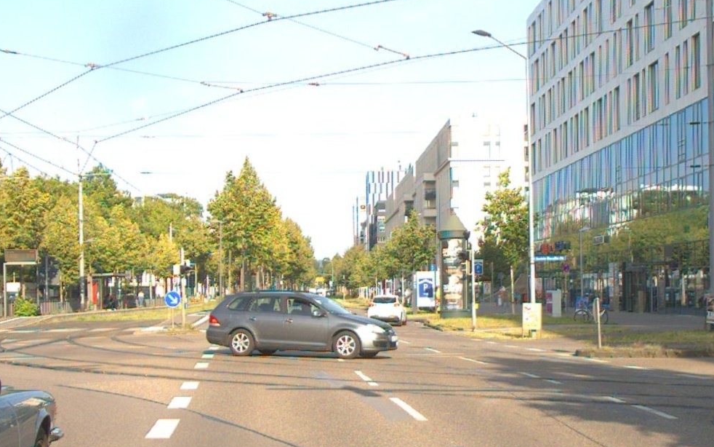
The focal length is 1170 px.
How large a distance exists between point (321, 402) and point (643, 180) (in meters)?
59.0

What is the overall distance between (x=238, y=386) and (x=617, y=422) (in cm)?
693

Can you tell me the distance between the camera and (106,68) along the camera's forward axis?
2333cm

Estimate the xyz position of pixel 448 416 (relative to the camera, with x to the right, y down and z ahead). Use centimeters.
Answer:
(109, 218, 1385)

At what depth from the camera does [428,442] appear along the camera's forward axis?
11.6m

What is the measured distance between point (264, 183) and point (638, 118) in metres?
23.6

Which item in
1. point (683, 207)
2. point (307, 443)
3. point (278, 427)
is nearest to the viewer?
point (307, 443)

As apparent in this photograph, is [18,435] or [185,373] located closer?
[18,435]

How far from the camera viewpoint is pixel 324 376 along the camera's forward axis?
20.1m

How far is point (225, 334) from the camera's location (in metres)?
27.3

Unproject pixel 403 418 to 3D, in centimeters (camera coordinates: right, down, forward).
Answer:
(54, 213, 1341)

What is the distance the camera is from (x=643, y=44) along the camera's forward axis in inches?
2831

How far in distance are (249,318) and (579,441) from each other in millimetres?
16204

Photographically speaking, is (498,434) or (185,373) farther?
(185,373)

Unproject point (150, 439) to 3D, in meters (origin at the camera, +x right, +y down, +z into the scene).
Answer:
(-2.08, 2.07, 11.73)

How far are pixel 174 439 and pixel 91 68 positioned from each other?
43.5ft

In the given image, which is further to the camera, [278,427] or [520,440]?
[278,427]

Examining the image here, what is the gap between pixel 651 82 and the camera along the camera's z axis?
71.0m

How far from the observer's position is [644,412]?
14.1 m

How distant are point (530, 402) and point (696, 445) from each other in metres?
4.83

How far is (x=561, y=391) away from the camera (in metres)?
17.3

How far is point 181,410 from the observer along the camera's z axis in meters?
14.6

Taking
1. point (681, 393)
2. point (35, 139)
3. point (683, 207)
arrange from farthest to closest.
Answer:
point (683, 207) → point (35, 139) → point (681, 393)
